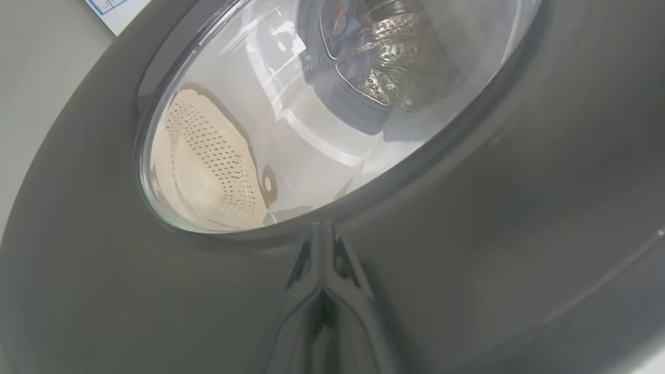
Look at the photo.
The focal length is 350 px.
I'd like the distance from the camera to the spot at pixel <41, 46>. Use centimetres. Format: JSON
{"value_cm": 52.6}
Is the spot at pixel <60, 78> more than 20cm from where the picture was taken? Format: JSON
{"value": true}
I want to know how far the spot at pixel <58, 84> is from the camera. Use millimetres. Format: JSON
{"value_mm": 540}
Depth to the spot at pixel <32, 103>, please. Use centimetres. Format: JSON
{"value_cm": 50.3}
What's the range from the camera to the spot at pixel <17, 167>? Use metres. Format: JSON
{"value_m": 0.474}
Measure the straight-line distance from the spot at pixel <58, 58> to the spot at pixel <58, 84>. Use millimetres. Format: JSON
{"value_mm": 44}
